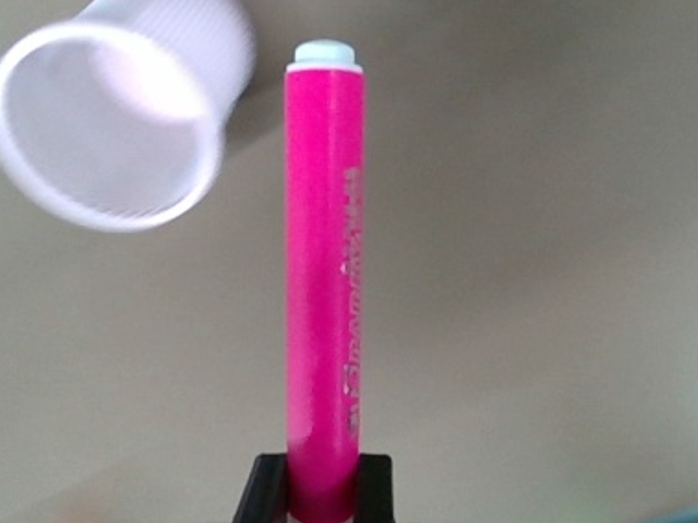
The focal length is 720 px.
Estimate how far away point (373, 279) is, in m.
0.438
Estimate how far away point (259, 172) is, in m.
0.398
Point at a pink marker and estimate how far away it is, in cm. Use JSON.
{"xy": [325, 78], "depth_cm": 12.7}
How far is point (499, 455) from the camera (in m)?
0.533
